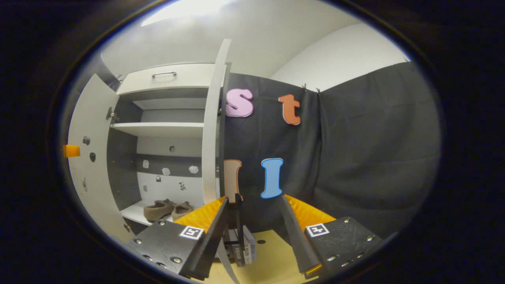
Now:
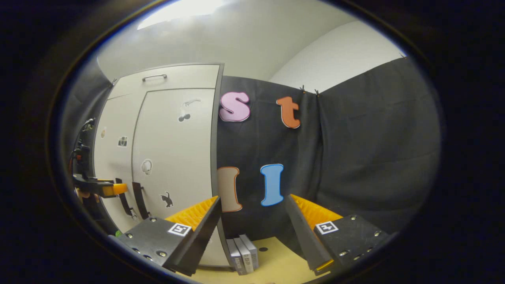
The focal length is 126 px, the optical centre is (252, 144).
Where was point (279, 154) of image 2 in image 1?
[280, 149]
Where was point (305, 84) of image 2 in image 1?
[307, 83]
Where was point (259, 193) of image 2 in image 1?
[259, 186]
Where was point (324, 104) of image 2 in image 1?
[325, 103]
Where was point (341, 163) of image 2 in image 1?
[338, 160]
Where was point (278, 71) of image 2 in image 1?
[280, 69]
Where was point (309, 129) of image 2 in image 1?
[309, 126]
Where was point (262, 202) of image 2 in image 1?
[262, 195]
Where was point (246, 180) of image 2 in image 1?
[248, 173]
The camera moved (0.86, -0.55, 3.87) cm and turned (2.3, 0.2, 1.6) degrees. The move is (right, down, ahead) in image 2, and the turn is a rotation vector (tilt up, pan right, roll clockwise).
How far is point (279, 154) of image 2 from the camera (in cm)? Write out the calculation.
Same point in image 1: (280, 149)
Lens distortion: small
With the camera's turn undone = (280, 149) rotated by (-2.3, -0.2, -1.6) degrees = (280, 153)
Parallax in x = 280 - 279 = 1 px, too small to triangulate
Depth ≈ 76.0 cm
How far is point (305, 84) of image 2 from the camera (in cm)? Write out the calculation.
Same point in image 1: (307, 83)
Lens distortion: too large to triangulate
Depth ≈ 122.8 cm
